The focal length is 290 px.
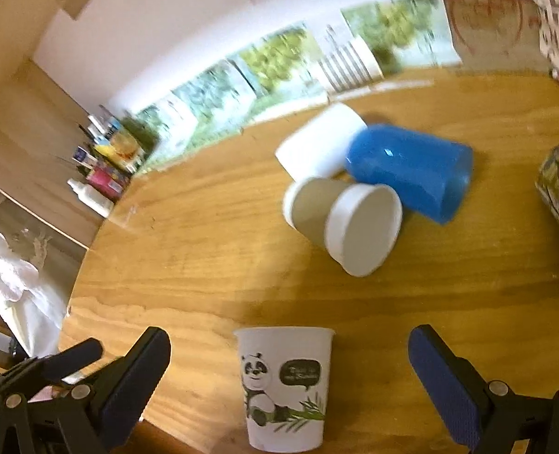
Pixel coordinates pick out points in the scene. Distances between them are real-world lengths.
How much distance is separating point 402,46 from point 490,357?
433 millimetres

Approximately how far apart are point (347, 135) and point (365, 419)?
0.248 metres

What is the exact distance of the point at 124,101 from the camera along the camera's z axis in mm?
549

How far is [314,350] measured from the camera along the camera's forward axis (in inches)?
6.58

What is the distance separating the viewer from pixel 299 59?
0.423 metres

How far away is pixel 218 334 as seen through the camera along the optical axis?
271 mm

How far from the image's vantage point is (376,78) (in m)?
0.355

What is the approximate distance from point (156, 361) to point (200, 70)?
519 millimetres

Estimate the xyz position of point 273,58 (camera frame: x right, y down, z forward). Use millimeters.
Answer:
(-13, -291, 430)

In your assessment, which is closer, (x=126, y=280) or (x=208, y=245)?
(x=208, y=245)

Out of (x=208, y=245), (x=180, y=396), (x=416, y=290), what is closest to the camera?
(x=416, y=290)

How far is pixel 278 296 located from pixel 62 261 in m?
0.645

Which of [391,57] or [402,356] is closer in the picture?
[402,356]

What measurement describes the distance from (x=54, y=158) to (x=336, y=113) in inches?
24.78

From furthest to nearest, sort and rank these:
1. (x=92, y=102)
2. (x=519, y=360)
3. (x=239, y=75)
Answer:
(x=92, y=102), (x=239, y=75), (x=519, y=360)

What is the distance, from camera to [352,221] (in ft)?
0.611

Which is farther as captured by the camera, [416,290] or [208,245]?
[208,245]

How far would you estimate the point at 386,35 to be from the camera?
1.133 ft

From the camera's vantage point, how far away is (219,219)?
0.364m

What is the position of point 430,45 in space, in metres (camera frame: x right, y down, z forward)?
(0.229, -0.289, 0.334)

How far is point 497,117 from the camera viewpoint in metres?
0.235

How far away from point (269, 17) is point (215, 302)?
0.420m

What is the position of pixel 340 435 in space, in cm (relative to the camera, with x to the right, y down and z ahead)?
(4.5, 15.5, 16.8)
